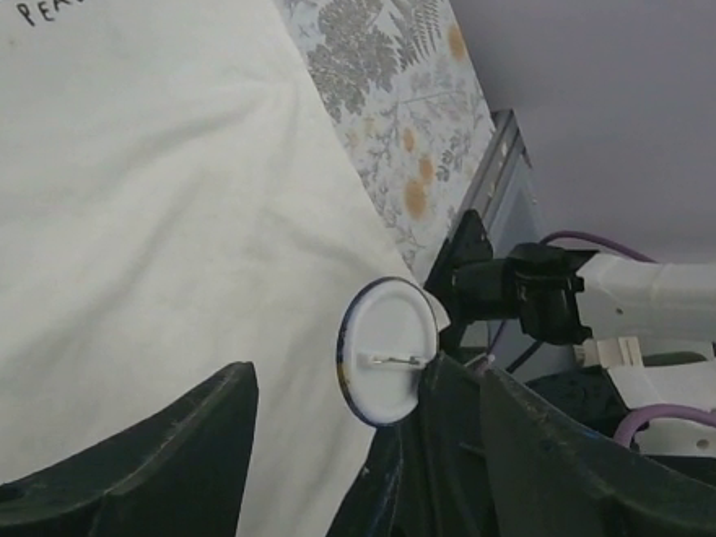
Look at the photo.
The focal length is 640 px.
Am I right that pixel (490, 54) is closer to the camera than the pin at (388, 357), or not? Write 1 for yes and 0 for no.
0
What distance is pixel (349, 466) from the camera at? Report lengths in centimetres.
48.2 cm.
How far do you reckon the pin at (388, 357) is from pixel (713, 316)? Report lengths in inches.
14.9 in.
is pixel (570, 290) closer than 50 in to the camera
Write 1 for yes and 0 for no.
1
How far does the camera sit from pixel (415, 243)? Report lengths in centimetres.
60.3 cm.
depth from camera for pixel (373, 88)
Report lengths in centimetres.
56.2 cm.
